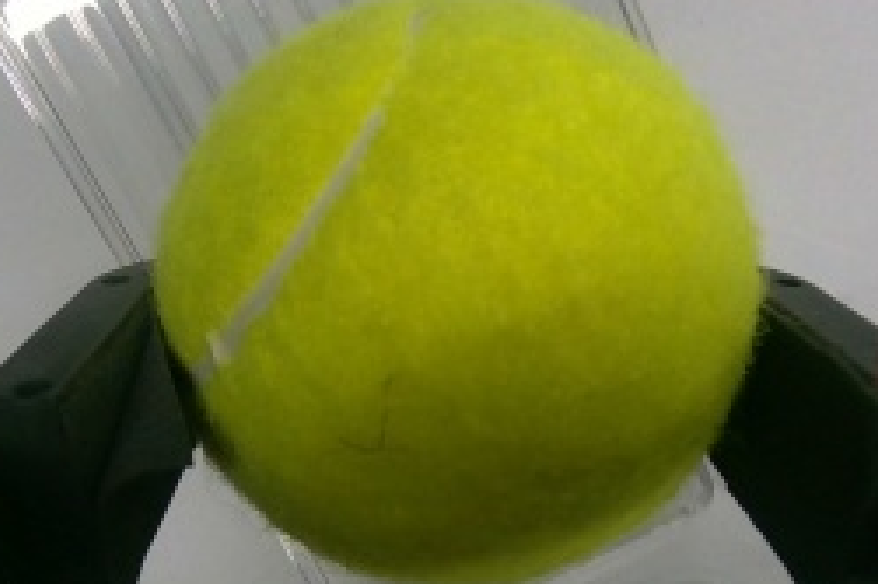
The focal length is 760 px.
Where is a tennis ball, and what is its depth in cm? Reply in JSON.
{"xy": [456, 257], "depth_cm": 6.4}
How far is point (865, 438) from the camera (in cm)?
7.5
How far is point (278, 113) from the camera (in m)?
0.071
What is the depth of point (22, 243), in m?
0.205
